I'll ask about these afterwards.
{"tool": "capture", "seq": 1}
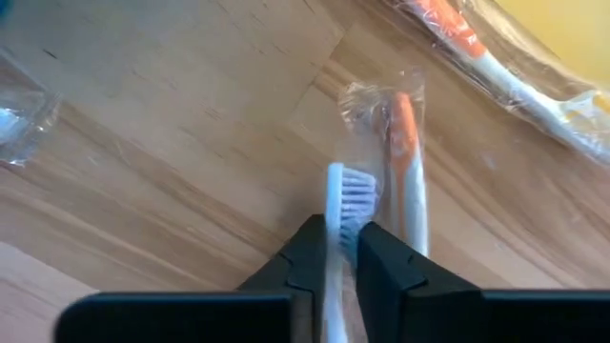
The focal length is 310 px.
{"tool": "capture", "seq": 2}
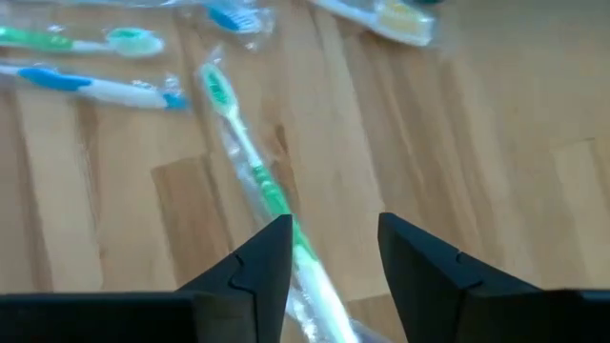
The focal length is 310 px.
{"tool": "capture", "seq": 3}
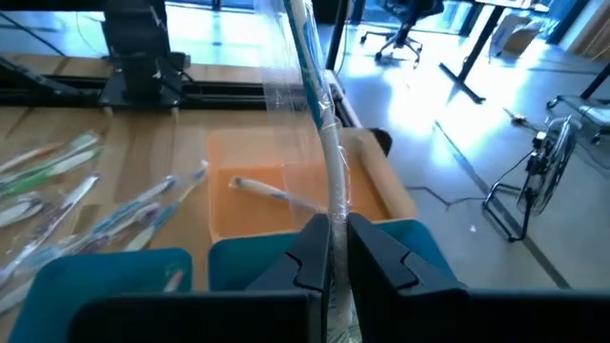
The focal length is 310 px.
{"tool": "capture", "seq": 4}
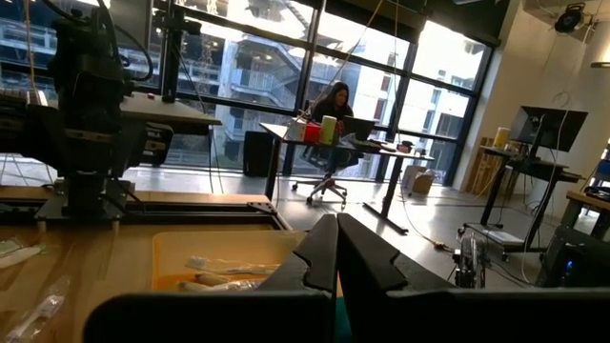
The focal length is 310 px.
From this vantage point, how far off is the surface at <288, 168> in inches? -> roughly 152.6in
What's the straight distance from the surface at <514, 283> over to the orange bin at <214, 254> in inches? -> roughly 109.5in
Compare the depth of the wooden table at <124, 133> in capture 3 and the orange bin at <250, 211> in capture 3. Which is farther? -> the wooden table
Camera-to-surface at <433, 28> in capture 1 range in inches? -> roughly 4.0in
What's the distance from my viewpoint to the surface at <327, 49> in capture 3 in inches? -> roughly 115.0in
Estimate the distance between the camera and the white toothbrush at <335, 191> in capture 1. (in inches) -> roughly 3.8in
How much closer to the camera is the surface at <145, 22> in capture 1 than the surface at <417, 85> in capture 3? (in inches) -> 107.3in
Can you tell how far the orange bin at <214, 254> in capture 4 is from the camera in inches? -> roughly 19.6in
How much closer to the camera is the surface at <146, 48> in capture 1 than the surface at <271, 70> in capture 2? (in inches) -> 3.0in
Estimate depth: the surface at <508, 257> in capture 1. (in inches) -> roughly 4.6in
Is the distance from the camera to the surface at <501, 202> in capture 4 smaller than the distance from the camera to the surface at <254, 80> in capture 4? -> no
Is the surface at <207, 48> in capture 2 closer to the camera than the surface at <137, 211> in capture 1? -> no
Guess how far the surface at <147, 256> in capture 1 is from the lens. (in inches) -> roughly 4.2in
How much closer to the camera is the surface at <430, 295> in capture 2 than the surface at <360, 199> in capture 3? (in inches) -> 15.8in
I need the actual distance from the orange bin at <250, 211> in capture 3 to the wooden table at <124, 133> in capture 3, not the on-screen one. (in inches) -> roughly 10.0in
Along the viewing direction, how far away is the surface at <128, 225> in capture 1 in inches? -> roughly 4.2in
